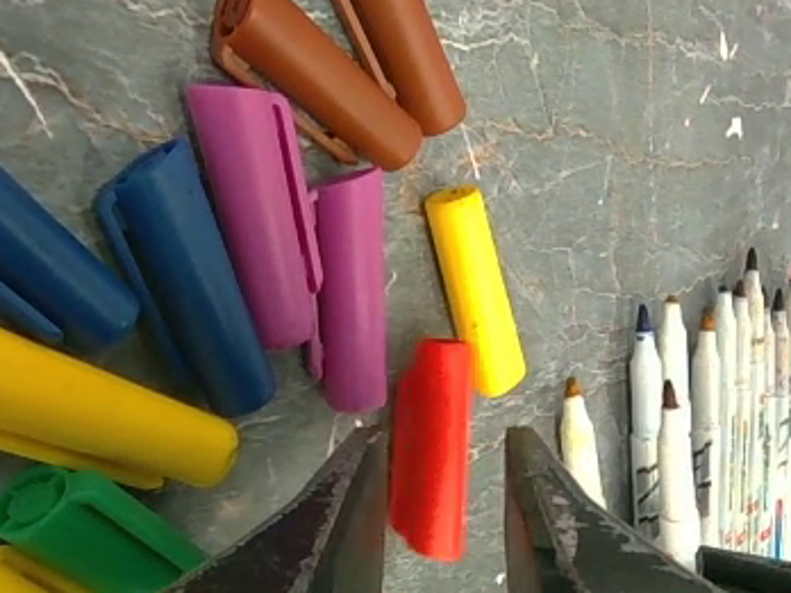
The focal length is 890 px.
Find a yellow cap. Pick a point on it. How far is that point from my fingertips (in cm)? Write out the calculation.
Where the fingertips would meet: pixel (443, 447), depth ≈ 14.9 cm
Yellow cap: pixel (455, 210), depth ≈ 16.7 cm
Ahead = object depth - fingertip depth = 16.7 - 14.9 = 1.8 cm
Right of the fingertips ≈ 0.2 cm
Down from the fingertips ≈ -4.2 cm
Straight-line distance = sqrt(ahead^2 + right^2 + down^2) = sqrt(1.8^2 + 0.2^2 + (-4.2)^2) = 4.6 cm
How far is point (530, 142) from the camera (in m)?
0.195
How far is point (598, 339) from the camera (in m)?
0.225
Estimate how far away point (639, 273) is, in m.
0.236
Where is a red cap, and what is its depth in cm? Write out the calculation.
Position in the image: (435, 389)
Edge pixels: (425, 554), (435, 339)
Size in pixels = sqrt((435 - 425)^2 + (554 - 339)^2) = 215 px
Actual size ≈ 4.1 cm
Depth = focal length * actual size / size in pixels = 890 * 4.1 / 215 = 17.0 cm
